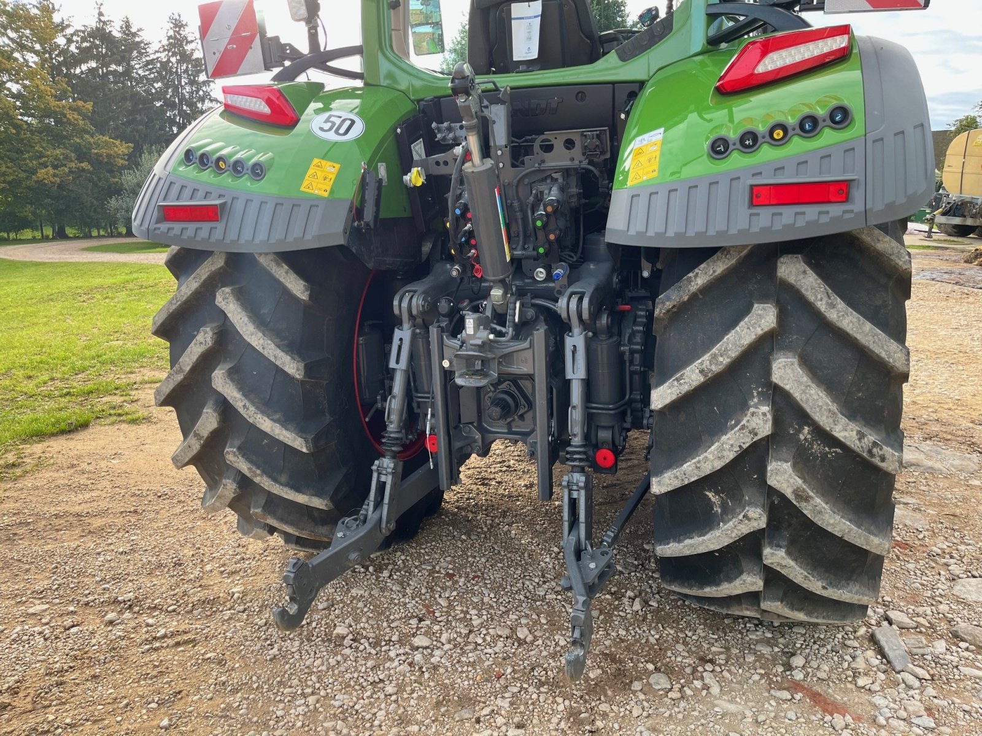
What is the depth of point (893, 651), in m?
2.324
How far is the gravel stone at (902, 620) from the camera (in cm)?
248.2
